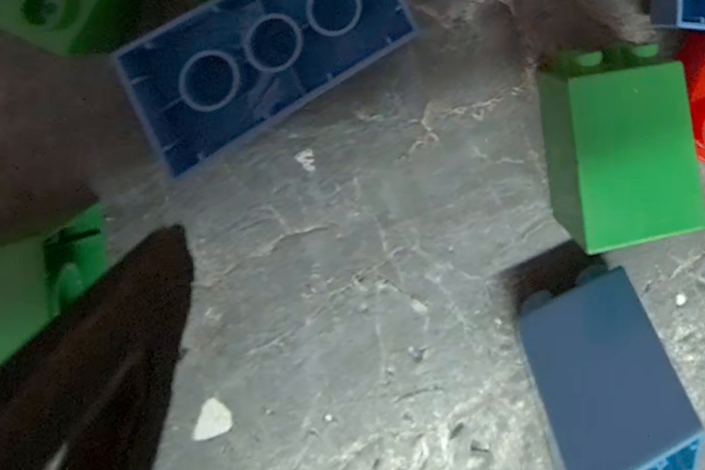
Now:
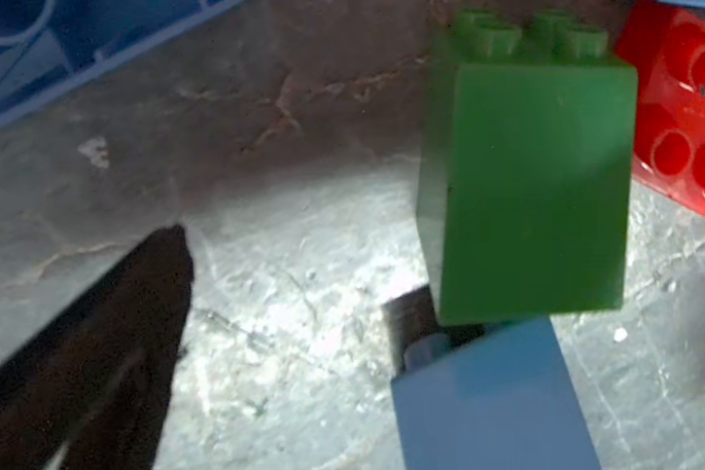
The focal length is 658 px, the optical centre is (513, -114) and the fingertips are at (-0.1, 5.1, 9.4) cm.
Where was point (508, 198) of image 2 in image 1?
[614, 161]
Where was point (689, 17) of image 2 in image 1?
out of view
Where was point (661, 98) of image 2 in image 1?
out of view
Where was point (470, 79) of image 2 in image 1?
[575, 85]
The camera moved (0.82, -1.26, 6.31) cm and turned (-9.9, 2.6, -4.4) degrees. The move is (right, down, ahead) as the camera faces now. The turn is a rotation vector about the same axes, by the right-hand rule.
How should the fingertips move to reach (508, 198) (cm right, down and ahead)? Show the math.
Same point in image 1: (614, 161)
Lens distortion: small
Without the rotation = (614, 161) rotated by (9.9, -2.6, 4.4) degrees = (563, 40)
Disparity in y = 40 - 198 = -158 px
Pixels from centre = 40 - (-114) = 154 px
Depth = (focal length * move down - pixels from centre * move ahead) / disparity = (658 * (-1.26) - 154 * 6.31) / (-158) = (-829.08 - 971.74) / (-158) = -1800.82 / (-158) = 11.4 cm
Right of the camera: about -0.1 cm
Down from the camera: about 5.1 cm
From the fingertips = (right, down, depth) - fingertips = (-0.1, 5.1, 11.4) - (-0.1, 5.1, 9.4) = (0.0, 0.0, 2.0) cm
Between the fingers? no
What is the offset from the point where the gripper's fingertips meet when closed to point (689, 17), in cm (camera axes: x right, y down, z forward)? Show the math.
Same point in image 1: out of view, so can't triangulate
Estimated depth: about 13.0 cm
Right of the camera: about 3.5 cm
Down from the camera: about 2.4 cm
From the fingertips = (right, down, depth) - fingertips = (3.5, 2.4, 13.0) - (-0.1, 5.1, 9.4) = (3.6, -2.7, 3.6) cm
Between the fingers? no
